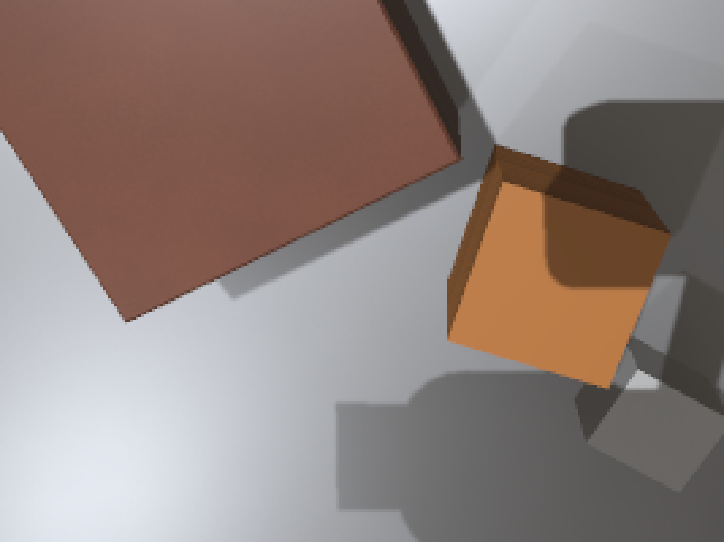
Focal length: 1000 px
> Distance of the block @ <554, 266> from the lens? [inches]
9.3 in or so.
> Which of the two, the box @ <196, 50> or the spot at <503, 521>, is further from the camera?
The spot at <503, 521> is deeper.
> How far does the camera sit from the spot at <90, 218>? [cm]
Around 22.3 cm.
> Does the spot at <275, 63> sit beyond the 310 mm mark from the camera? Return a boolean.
False
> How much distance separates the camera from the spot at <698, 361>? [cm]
Roughly 28.6 cm.
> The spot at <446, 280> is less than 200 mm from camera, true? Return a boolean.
False
